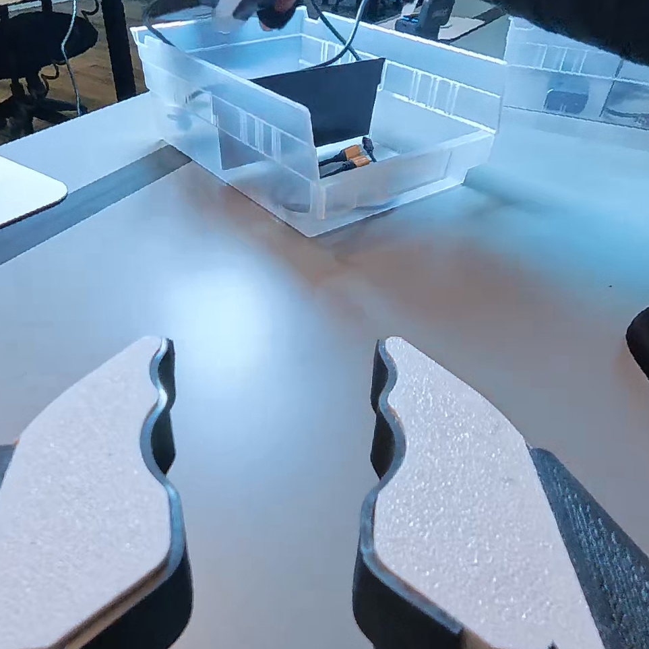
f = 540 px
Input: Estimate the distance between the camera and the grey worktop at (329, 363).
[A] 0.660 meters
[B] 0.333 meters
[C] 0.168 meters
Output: B
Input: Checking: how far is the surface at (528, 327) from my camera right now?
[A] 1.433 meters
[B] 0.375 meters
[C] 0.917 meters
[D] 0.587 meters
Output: B
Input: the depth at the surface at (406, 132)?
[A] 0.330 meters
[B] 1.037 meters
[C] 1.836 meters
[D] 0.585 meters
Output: D
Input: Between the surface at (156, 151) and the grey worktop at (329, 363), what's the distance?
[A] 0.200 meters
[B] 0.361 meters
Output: B
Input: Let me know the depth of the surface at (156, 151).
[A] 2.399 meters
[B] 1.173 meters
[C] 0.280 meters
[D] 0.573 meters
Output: D
